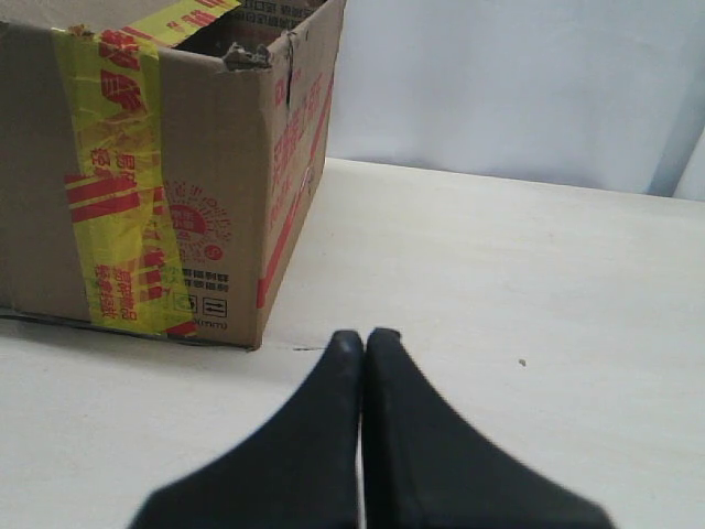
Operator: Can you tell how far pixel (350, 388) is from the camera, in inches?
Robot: Approx. 3.5 inches
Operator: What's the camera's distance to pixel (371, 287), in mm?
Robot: Approx. 468 millimeters
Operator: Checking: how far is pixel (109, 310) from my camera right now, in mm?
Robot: Approx. 383 millimeters
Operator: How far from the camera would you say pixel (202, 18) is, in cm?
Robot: Approx. 46.5 centimeters
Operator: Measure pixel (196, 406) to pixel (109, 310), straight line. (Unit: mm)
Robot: Approx. 97 millimeters
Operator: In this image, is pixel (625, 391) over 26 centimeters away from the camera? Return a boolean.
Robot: True
